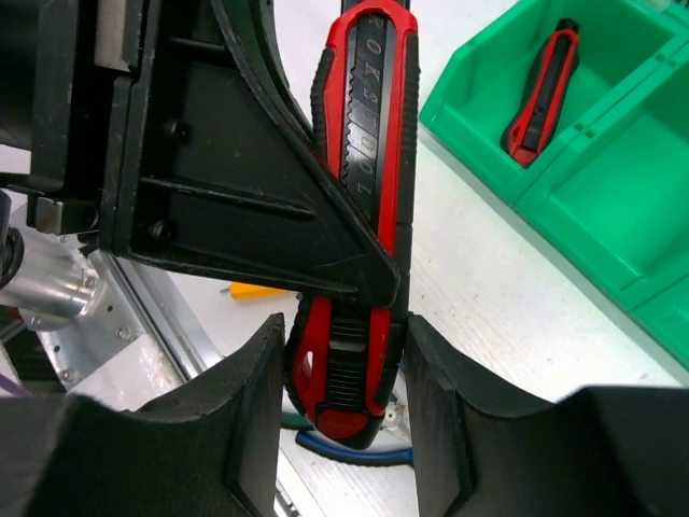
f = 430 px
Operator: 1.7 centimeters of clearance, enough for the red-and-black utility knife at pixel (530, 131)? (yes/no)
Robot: No
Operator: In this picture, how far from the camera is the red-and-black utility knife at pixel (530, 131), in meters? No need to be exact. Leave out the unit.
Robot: 0.36
